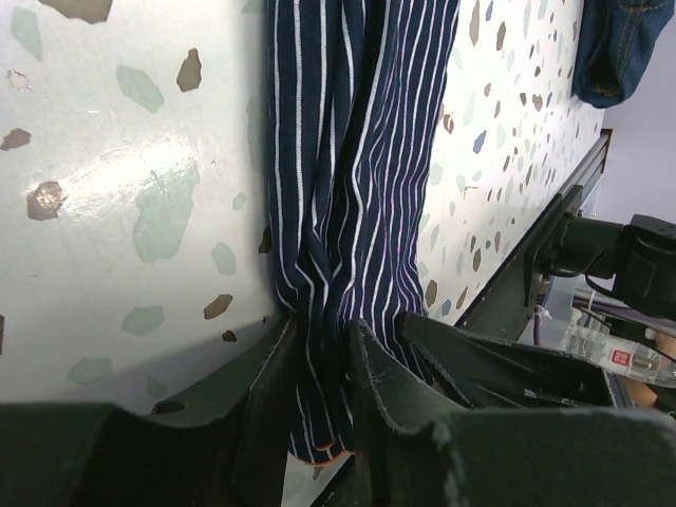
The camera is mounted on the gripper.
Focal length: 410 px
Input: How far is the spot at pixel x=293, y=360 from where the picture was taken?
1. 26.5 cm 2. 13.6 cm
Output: 2.
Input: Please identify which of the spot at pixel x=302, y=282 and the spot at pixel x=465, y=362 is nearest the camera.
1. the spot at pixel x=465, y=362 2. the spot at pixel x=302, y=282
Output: 2.
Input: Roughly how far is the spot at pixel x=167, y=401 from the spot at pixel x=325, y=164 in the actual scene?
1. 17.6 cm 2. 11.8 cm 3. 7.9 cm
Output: 3.
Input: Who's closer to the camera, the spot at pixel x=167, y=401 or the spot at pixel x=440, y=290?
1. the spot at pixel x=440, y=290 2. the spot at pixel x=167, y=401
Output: 2.
